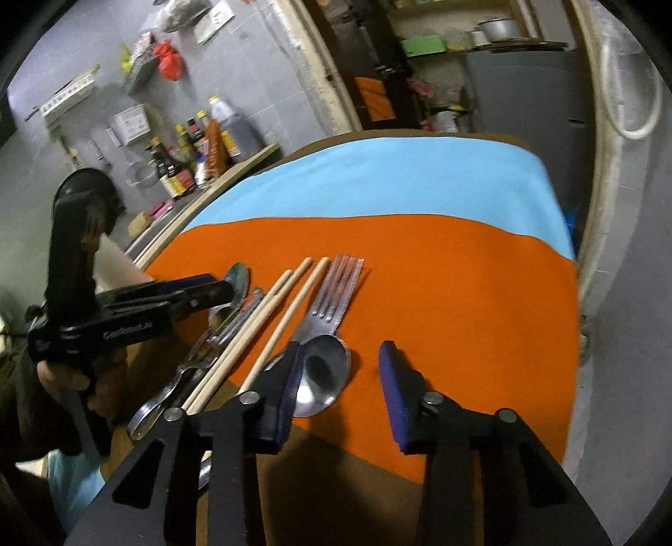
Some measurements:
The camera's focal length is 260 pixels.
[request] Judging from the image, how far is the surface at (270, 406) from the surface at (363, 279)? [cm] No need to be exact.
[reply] ~10 cm
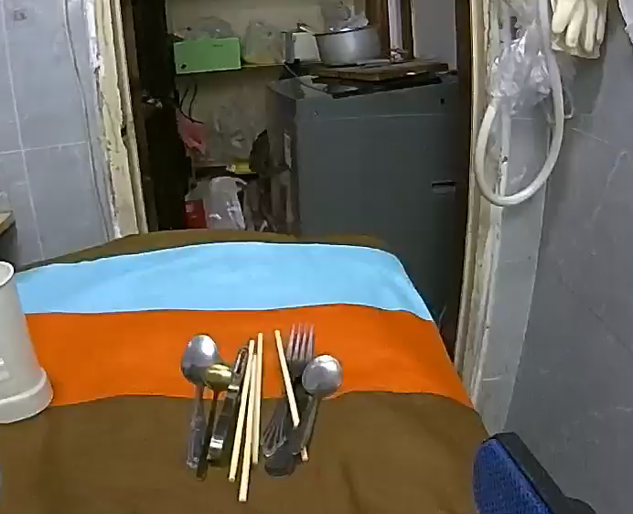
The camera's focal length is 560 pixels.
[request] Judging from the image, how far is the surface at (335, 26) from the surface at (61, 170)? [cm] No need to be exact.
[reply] ~145 cm
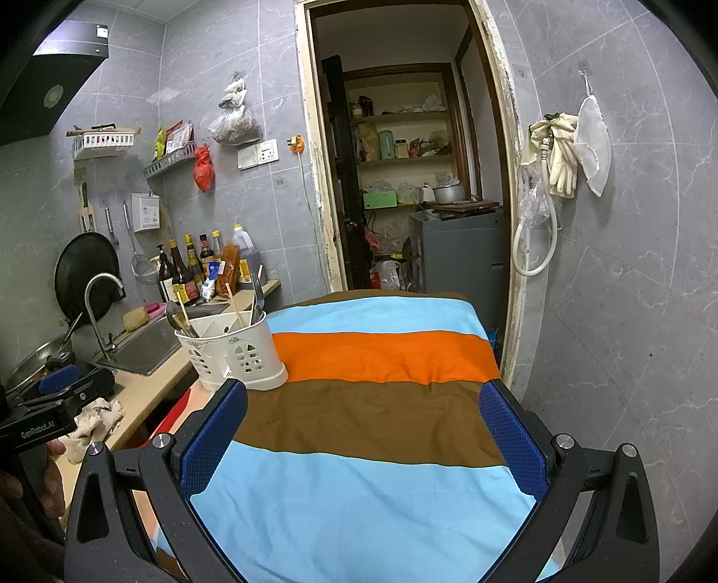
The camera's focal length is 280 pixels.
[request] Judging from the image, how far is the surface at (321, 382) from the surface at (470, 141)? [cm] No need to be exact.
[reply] ~202 cm
